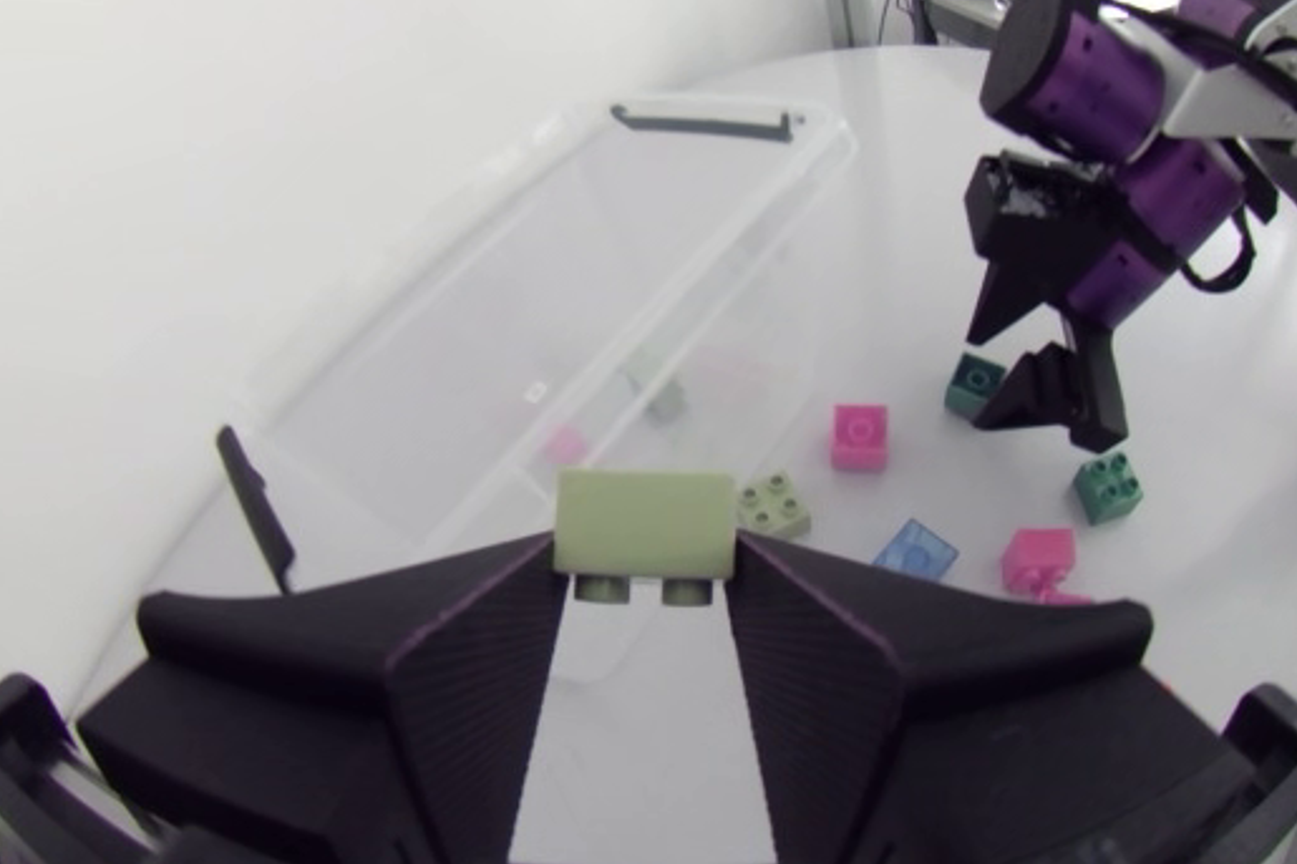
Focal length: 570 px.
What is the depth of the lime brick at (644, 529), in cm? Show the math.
True size ≈ 1.9 cm
Edge pixels: (643, 577), (646, 471)
Size in pixels = sqrt((646 - 643)^2 + (577 - 471)^2) = 106 px
Depth = focal length * true size / size in pixels = 570 * 1.9 / 106 = 10.2 cm
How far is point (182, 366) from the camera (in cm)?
41.3
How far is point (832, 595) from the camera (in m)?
0.058
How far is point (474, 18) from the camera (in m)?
0.527
